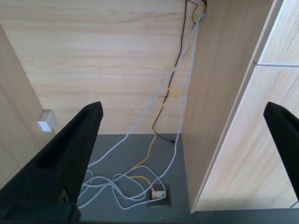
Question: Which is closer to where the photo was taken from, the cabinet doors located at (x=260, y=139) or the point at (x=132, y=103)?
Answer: cabinet doors located at (x=260, y=139)

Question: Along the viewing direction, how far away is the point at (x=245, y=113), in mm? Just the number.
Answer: 477

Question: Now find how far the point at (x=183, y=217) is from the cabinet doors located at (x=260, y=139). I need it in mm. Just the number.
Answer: 629

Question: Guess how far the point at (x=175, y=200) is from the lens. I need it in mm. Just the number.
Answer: 1037

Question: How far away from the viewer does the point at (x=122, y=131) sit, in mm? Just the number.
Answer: 1287

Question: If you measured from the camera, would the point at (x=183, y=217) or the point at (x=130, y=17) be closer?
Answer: point at (x=130, y=17)

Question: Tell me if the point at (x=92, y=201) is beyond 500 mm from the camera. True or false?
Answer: True.

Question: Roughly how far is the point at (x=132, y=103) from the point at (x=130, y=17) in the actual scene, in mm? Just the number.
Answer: 428

